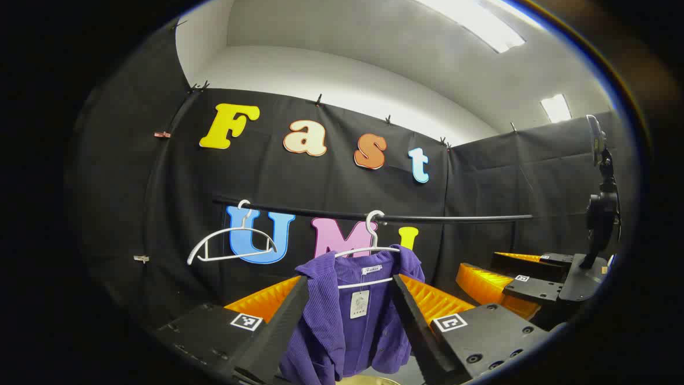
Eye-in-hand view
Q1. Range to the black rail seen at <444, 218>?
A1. 35.0 centimeters

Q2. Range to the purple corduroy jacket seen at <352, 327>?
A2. 35.5 centimeters

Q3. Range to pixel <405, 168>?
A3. 106.9 centimeters

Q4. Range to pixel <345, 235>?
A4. 88.0 centimeters

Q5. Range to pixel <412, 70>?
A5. 157.9 centimeters

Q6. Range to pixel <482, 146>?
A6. 89.2 centimeters

